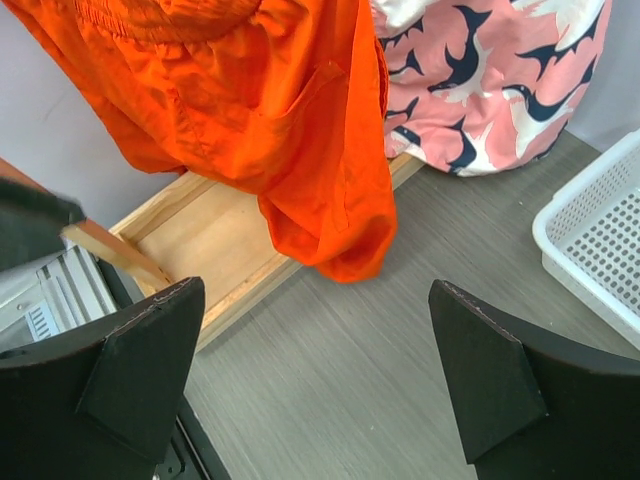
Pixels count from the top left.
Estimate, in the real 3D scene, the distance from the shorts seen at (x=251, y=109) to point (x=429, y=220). 33.8 cm
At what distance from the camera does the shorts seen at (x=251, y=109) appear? 35.4 cm
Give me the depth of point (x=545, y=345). 8.3 cm
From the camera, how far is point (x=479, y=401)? 10.3 cm
